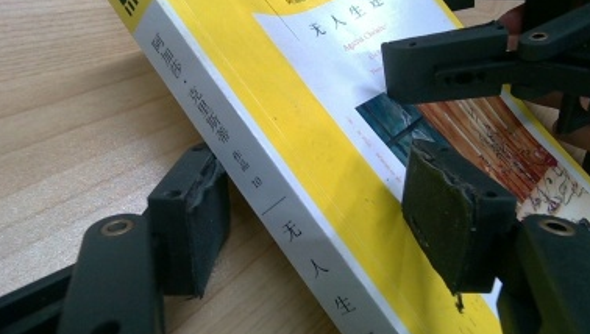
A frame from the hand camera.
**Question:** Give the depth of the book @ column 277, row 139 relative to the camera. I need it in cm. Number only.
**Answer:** 8.5

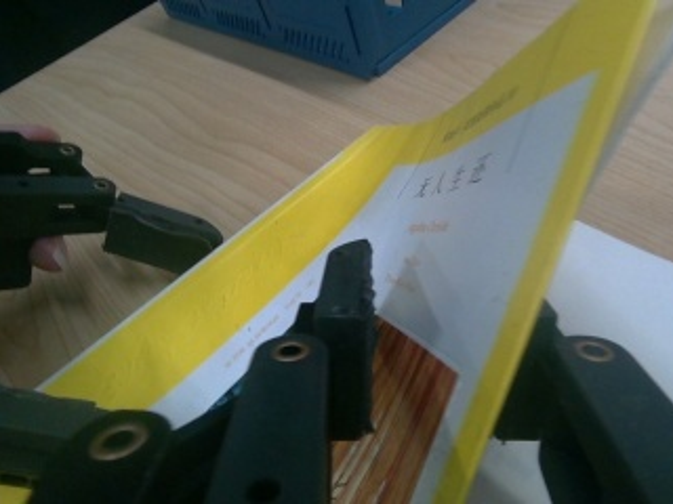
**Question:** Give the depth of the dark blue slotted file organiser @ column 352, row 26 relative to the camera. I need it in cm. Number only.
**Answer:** 22.5

